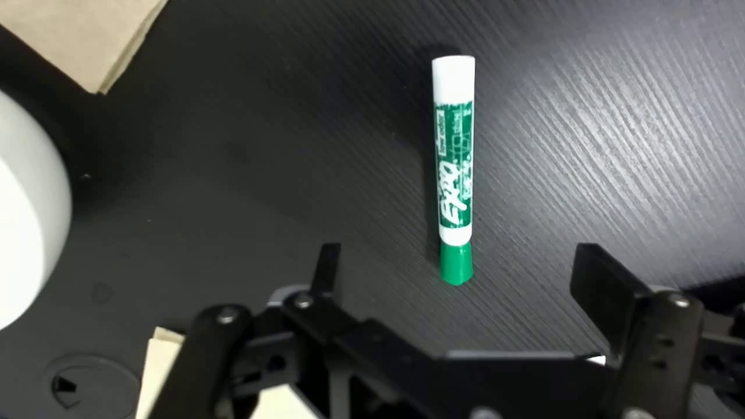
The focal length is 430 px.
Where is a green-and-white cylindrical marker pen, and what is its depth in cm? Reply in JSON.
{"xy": [454, 68], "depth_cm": 17.9}
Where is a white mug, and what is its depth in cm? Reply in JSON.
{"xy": [35, 185], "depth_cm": 16.1}
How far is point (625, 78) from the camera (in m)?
0.199
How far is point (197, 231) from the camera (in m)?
0.234
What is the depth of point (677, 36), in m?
0.191
